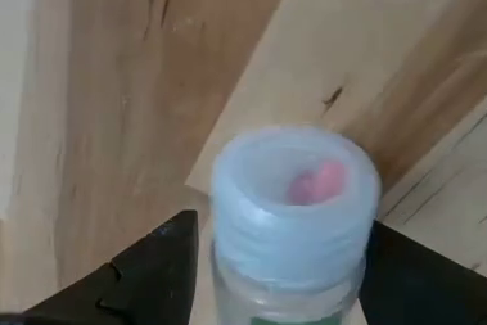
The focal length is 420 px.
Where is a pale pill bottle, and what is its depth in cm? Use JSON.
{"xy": [292, 234], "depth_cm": 8.0}
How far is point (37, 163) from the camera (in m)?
0.111
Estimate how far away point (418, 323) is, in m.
0.076
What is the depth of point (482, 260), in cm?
10.8
